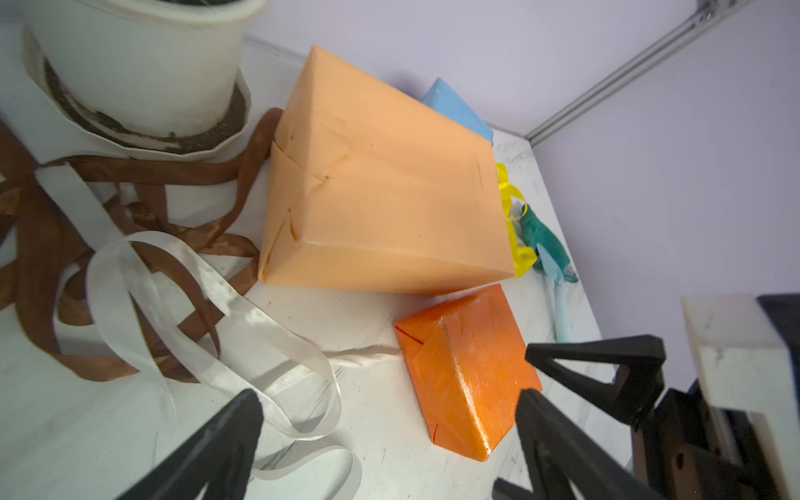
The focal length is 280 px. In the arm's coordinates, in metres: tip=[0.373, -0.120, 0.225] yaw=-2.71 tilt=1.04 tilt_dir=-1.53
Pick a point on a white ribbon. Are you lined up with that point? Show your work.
White ribbon: at (236, 305)
Where the gripper would land if lowered straight down: (267, 399)
Gap right in the picture ≈ -0.042 m
Gap up in the picture ≈ 0.073 m
Picture right, in the arm's axes = (cos(yaw), sin(yaw)) = (cos(-2.71), sin(-2.71)) = (-0.908, -0.418)
Picture up, in the arm's axes = (-sin(yaw), cos(yaw)) = (0.418, -0.908)
Move = gap right × picture right + gap up × picture up = -0.042 × (-0.908, -0.418) + 0.073 × (0.418, -0.908) = (0.069, -0.049) m
Target = tip + move = (0.373, -0.120) + (0.069, -0.049) = (0.442, -0.169) m
Length of the move = √(0.069² + (-0.049)²) = 0.085 m
Lined up (within 0.02 m)? 0.085 ≥ 0.02, so no
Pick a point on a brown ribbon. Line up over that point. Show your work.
Brown ribbon: at (138, 173)
Where the gripper would land if lowered straight down: (267, 399)
Gap right in the picture ≈ -0.140 m
Gap up in the picture ≈ 0.166 m
Picture right, in the arm's axes = (cos(yaw), sin(yaw)) = (cos(-2.71), sin(-2.71)) = (-0.908, -0.418)
Picture up, in the arm's axes = (-sin(yaw), cos(yaw)) = (0.418, -0.908)
Move = gap right × picture right + gap up × picture up = -0.140 × (-0.908, -0.418) + 0.166 × (0.418, -0.908) = (0.197, -0.092) m
Target = tip + move = (0.373, -0.120) + (0.197, -0.092) = (0.570, -0.212) m
Length of the move = √(0.197² + (-0.092)²) = 0.217 m
Lined up before moving (within 0.02 m)? 0.217 ≥ 0.02, so no
